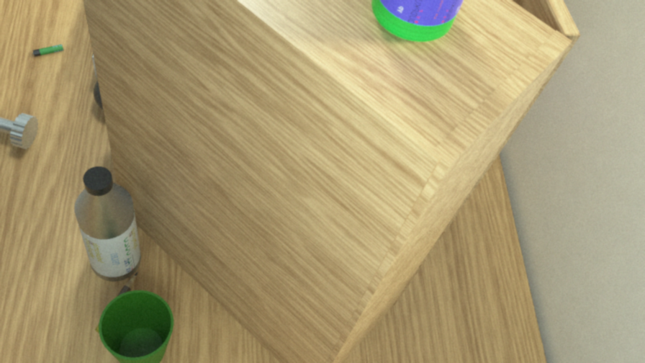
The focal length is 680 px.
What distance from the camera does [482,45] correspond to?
18.20 inches

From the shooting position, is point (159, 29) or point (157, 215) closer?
point (159, 29)

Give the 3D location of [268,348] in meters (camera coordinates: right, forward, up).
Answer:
(-0.068, 0.863, -0.212)

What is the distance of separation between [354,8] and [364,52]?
39mm

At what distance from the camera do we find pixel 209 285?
0.875 meters

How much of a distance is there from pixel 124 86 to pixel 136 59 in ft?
0.209

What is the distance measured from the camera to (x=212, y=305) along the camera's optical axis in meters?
0.892

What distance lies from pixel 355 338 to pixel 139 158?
0.317 m

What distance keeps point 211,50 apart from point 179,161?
0.667ft

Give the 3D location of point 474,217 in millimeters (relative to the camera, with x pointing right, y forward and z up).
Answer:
(230, 1030, -55)

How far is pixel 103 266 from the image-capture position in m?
0.847

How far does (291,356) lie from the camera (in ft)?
2.686

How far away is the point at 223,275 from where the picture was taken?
0.811 m

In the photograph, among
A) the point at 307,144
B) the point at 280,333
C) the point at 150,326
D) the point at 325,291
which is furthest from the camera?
the point at 150,326

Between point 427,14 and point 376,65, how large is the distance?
0.149ft

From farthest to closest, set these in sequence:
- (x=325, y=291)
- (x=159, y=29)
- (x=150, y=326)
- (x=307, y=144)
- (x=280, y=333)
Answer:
(x=150, y=326)
(x=280, y=333)
(x=325, y=291)
(x=159, y=29)
(x=307, y=144)

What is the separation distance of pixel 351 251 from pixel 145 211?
0.408 metres

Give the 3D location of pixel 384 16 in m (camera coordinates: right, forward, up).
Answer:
(0.041, 0.449, 0.110)

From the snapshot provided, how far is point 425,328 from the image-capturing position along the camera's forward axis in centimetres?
92.4

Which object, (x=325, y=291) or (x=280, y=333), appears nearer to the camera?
(x=325, y=291)

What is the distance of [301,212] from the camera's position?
0.570 m

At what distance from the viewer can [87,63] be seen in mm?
1064

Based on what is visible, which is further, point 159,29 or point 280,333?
point 280,333
